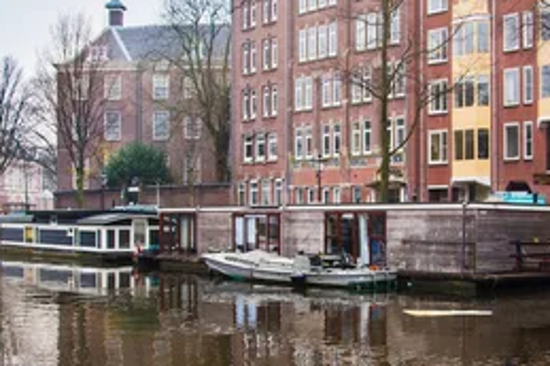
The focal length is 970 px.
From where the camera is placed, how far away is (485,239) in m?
37.5

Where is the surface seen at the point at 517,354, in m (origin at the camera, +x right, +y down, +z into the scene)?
(5.60, 3.96, 22.10)

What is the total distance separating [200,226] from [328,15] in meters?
18.8

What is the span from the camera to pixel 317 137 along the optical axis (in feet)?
214

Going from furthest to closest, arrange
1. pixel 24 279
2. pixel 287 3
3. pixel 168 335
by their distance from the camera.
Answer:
pixel 287 3 → pixel 24 279 → pixel 168 335

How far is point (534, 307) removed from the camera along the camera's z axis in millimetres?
32305

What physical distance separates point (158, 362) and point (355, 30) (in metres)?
43.6

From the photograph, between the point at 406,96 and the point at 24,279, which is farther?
the point at 406,96

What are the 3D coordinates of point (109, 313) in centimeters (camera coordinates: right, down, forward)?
(-544, 431, 3234)

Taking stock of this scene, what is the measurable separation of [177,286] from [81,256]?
827 inches

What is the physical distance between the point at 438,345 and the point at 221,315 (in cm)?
951

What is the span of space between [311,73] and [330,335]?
4154 cm

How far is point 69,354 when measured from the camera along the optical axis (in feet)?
76.8

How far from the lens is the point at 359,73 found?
5426 centimetres

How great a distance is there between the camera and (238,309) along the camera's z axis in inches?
1303

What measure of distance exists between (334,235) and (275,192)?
23.8 meters

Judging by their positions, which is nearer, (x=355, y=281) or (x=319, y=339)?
(x=319, y=339)

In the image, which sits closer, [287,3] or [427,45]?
[427,45]

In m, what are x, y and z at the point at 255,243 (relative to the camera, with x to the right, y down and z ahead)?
(-0.95, 3.09, 49.55)

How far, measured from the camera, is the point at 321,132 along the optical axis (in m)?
64.9

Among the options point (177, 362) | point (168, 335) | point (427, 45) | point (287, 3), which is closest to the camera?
point (177, 362)

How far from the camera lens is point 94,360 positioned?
22.3 meters

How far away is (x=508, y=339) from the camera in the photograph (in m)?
24.6
